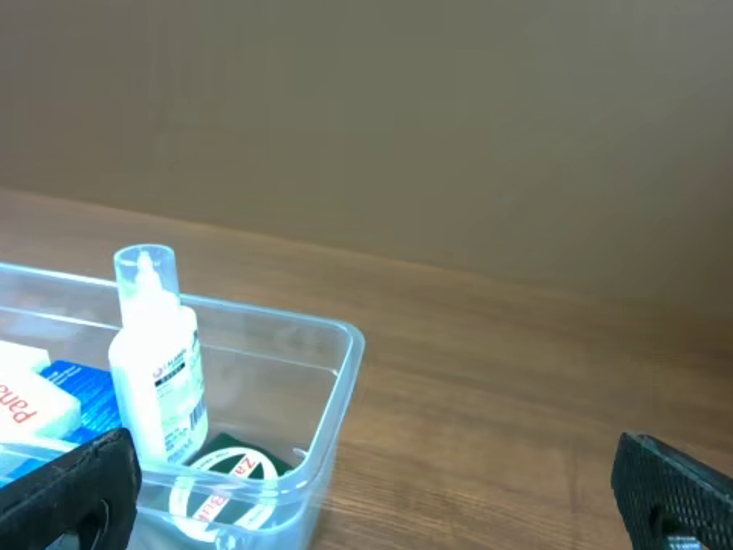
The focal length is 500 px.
- the box near 280,353 horizontal side vs hand: Left
- approach-axis distance from the jaw tips to the box near 280,353: 194 mm
- sideways move to the bottle near 154,349: 126 mm left
- TCP to the bottle near 154,349 along tool axis: 151 mm
